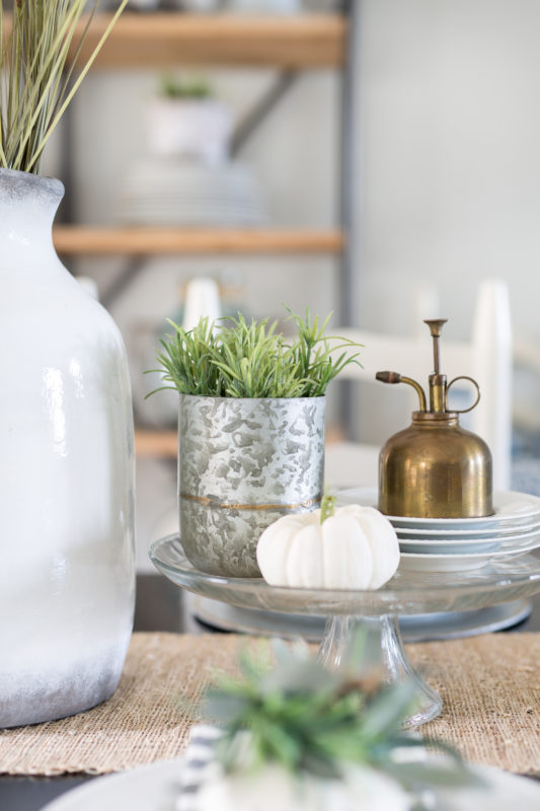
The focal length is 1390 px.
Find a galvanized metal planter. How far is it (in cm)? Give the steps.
Pixel: (243, 473)
Opposite edges: (199, 567), (282, 398)
Apparent span = √((282 − 199)² + (567 − 398)²) = 188 px
Physical span ≈ 14.4 cm
Depth = focal length × physical span ÷ apparent span = 1390 × 14.4 ÷ 188 = 106.5 cm
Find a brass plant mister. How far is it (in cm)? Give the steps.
Pixel: (435, 456)
Opposite edges: (427, 320), (439, 517)
Apparent span = √((439 − 427)² + (517 − 320)²) = 197 px
Physical span ≈ 15.6 cm
Depth = focal length × physical span ÷ apparent span = 1390 × 15.6 ÷ 197 = 110.1 cm
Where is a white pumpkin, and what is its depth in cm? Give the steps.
Pixel: (329, 549)
Opposite edges: (256, 554), (398, 545)
Apparent span = √((398 − 256)² + (554 − 545)²) = 142 px
Physical span ≈ 10.1 cm
Depth = focal length × physical span ÷ apparent span = 1390 × 10.1 ÷ 142 = 98.9 cm
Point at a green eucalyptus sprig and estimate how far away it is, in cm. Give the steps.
Pixel: (323, 721)
Opposite edges: (206, 692), (481, 784)
Apparent span = √((481 − 206)² + (784 − 692)²) = 290 px
Physical span ≈ 16.1 cm
Depth = focal length × physical span ÷ apparent span = 1390 × 16.1 ÷ 290 = 77.2 cm
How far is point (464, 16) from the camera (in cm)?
328.4
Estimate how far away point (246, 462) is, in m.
1.062
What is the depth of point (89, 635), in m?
1.094
